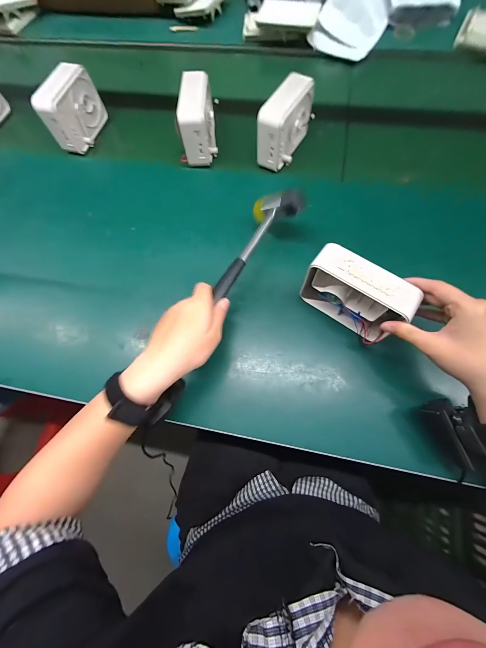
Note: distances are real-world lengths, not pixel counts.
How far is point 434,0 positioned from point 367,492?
127.1 centimetres

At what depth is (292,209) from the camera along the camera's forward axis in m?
0.354

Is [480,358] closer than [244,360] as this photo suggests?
Yes

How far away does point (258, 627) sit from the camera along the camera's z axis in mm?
144

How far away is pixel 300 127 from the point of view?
0.473 metres

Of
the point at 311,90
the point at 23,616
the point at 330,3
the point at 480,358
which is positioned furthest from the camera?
the point at 330,3

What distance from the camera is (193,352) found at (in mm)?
275

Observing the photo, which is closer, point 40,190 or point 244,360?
point 244,360

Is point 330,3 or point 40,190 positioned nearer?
point 40,190

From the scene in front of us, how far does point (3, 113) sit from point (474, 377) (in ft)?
3.210

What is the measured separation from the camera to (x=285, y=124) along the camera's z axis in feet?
1.388

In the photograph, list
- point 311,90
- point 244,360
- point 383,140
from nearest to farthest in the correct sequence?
point 244,360, point 311,90, point 383,140

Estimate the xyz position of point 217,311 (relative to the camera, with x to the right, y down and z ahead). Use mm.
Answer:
(-30, -16, 316)

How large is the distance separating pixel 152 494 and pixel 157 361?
2.625 ft

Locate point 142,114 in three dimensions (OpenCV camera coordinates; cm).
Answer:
(-23.0, -48.1, 59.5)

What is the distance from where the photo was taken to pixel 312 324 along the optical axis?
0.386 m

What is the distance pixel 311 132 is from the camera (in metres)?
0.533

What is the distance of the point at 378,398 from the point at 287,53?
0.805 meters

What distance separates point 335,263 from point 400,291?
0.075 metres

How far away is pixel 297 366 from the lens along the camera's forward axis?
1.185 ft

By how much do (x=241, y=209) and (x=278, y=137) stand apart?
127mm

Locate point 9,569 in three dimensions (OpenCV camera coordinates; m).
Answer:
(-0.176, 0.185, 0.194)

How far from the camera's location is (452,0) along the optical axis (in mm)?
577
